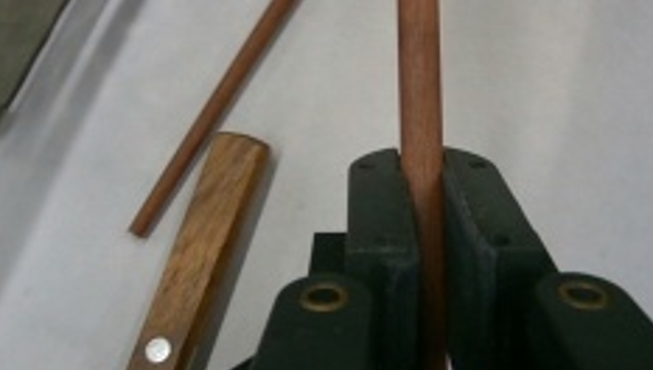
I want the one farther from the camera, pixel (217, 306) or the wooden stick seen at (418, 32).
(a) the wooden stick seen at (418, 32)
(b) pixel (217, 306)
b
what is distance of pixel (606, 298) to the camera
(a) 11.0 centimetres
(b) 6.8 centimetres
b
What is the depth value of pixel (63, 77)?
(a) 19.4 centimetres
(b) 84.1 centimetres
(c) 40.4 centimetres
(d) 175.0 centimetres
a
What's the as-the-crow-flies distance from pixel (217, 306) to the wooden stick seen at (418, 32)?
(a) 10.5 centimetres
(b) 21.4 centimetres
a
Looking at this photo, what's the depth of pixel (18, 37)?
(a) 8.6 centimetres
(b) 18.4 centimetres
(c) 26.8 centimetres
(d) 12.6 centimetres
b
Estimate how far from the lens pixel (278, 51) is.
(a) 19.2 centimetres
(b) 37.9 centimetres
a
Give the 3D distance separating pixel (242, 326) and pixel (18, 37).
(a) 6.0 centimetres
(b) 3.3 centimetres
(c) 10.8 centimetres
c
